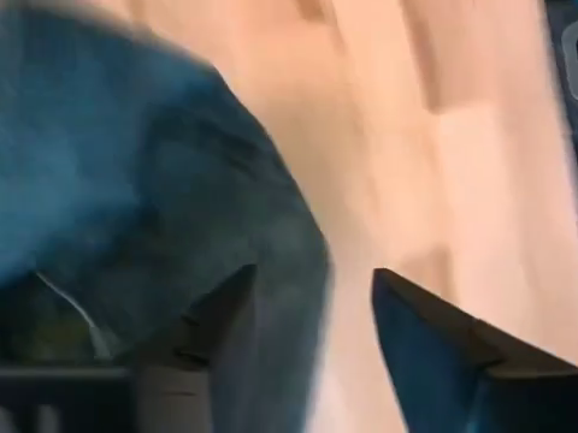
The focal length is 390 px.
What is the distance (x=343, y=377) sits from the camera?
8.80 inches

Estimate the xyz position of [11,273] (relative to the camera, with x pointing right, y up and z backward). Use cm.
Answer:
(-10.9, -2.2, -15.1)

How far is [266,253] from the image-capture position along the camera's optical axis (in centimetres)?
18.1

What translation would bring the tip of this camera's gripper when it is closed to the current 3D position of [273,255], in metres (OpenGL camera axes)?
(-0.017, 0.002, -0.073)

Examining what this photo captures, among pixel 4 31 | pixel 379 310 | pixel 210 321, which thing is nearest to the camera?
pixel 210 321

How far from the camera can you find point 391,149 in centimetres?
22.5

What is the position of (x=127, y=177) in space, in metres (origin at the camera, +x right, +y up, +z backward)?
(-0.067, 0.016, -0.162)

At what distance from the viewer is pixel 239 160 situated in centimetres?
17.7

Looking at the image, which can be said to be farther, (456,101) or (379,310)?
(456,101)

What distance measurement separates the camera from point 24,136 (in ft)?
0.49

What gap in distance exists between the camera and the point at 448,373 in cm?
6.7

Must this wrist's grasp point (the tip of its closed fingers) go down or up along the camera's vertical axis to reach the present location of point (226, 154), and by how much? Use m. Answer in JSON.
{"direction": "up", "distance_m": 0.048}

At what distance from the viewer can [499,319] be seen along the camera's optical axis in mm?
258

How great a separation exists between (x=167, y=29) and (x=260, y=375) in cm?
17.1

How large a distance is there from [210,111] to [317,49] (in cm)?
7.4

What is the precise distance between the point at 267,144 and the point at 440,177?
0.375 feet

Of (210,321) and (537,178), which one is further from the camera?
(537,178)

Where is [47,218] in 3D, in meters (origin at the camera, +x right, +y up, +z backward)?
(-0.096, -0.001, -0.154)

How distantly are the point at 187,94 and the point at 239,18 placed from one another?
0.06 meters

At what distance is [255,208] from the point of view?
0.18 metres

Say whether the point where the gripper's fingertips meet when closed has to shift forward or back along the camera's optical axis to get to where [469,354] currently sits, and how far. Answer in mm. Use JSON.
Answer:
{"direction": "back", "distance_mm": 47}

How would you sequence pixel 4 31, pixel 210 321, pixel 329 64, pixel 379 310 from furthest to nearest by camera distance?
pixel 329 64 → pixel 4 31 → pixel 379 310 → pixel 210 321

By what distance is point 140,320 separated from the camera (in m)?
0.16

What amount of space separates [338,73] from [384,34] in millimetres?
38

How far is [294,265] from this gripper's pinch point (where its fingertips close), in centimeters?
7.7

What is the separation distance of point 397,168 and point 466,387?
17.7cm
